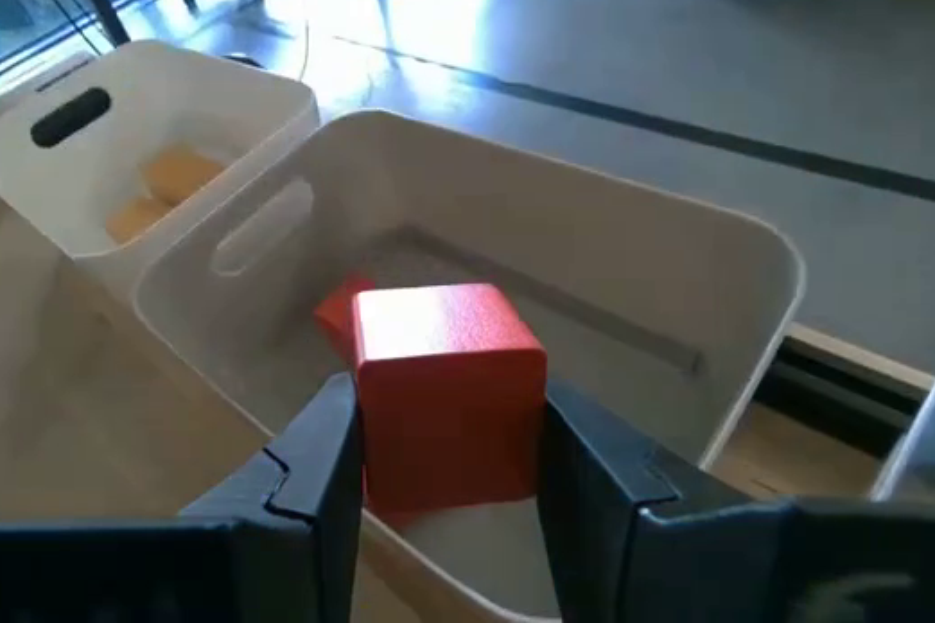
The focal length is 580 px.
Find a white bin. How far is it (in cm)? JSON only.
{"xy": [189, 96], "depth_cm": 40.9}
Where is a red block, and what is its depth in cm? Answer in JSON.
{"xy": [449, 350], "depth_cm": 9.0}
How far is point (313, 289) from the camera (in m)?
0.293
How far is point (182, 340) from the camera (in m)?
0.237
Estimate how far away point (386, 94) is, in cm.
216.1
